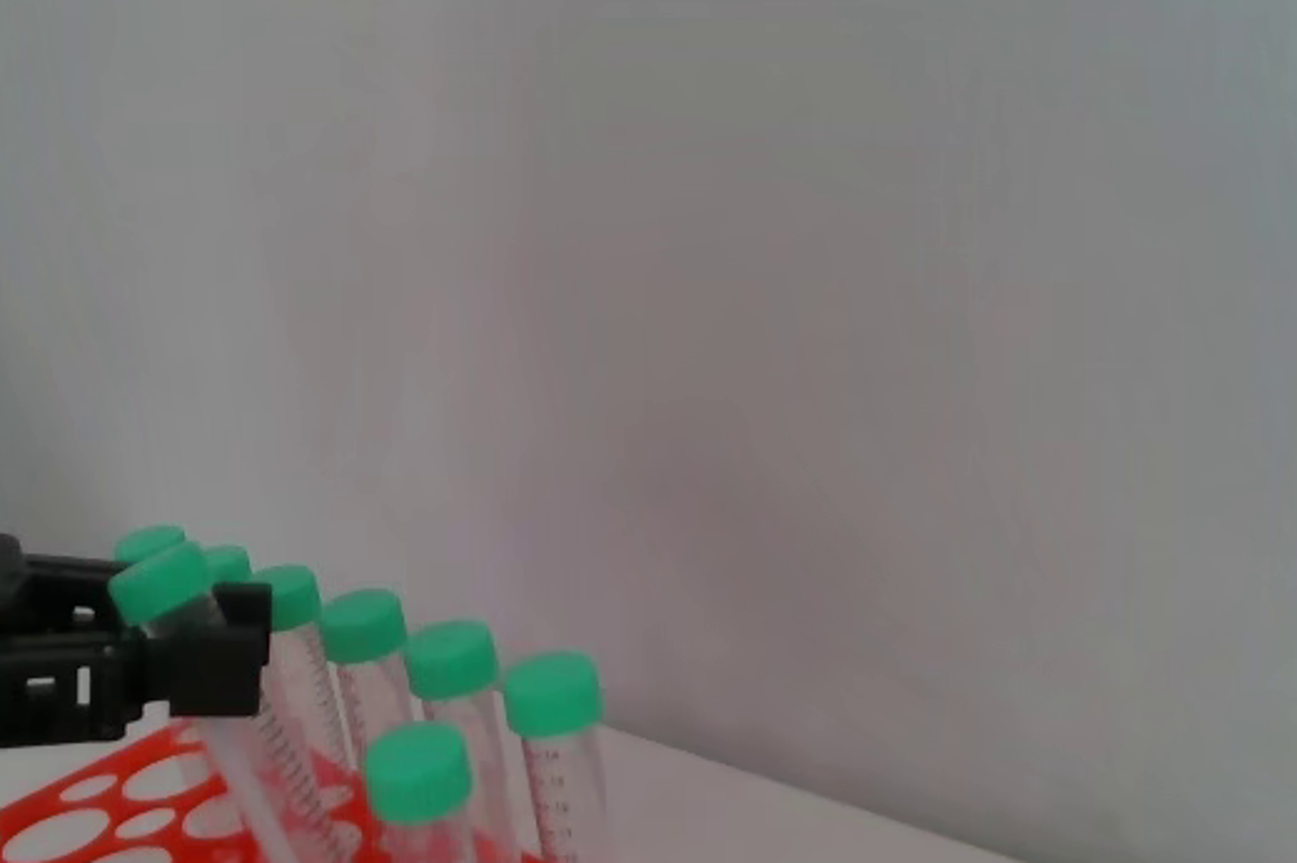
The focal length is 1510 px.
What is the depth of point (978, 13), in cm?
39.0
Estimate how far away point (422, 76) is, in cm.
52.3
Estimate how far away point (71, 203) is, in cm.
69.3
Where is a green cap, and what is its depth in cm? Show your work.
Location: (420, 776)
Opposite edges: (365, 774), (470, 774)
Apparent span = 470 − 365 = 105 px
Physical span ≈ 2.3 cm
Distance = focal length × physical span ÷ apparent span = 1510 × 2.3 ÷ 105 = 33.1 cm
